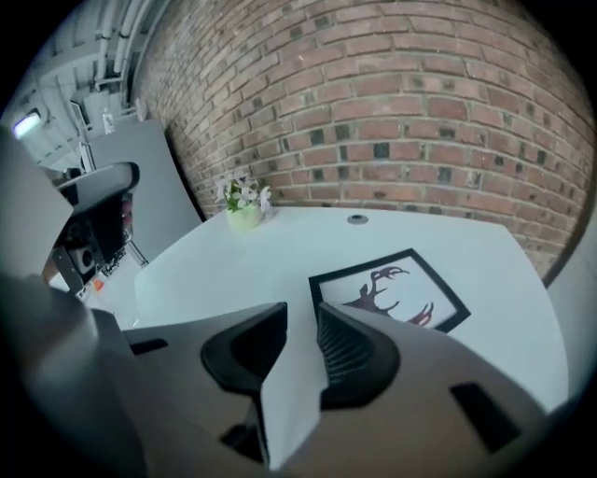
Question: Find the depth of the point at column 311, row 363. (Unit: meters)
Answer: 0.133 m

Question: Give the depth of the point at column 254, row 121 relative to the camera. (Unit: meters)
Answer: 0.401 m

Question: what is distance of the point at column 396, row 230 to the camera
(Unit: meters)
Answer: 0.301 m

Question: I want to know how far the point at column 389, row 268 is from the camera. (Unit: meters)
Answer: 0.223 m

